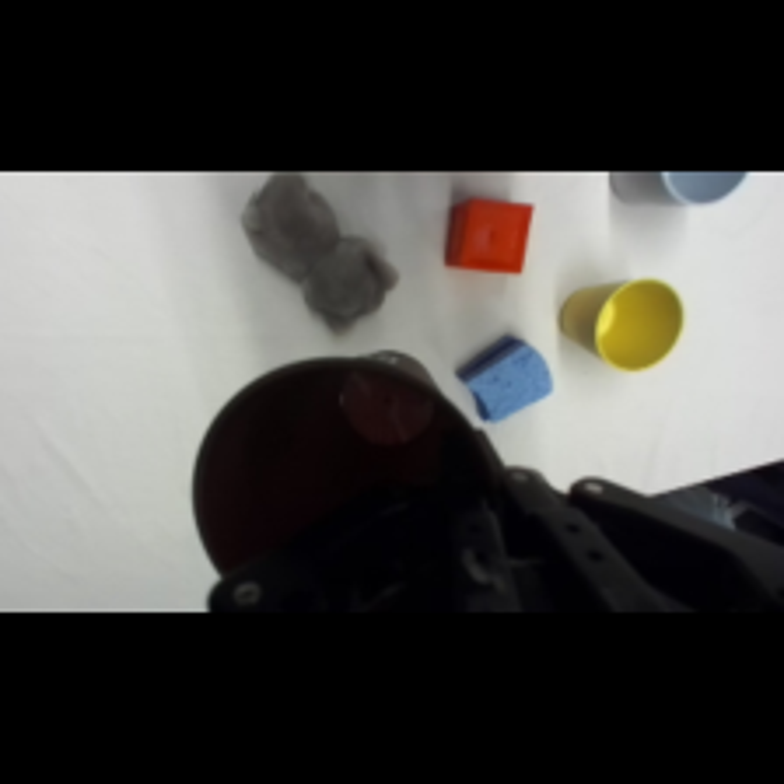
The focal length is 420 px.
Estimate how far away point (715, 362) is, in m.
0.468
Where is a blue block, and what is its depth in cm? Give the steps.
Location: (509, 376)
Edge pixels: (474, 395), (542, 358)
Size in pixels = sqrt((542 - 474)^2 + (395 - 358)^2) = 77 px
Real size: about 7.2 cm
Depth = focal length * real size / size in pixels = 420 * 7.2 / 77 = 39.3 cm
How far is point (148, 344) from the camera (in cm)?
39.8
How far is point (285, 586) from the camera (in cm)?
8.5
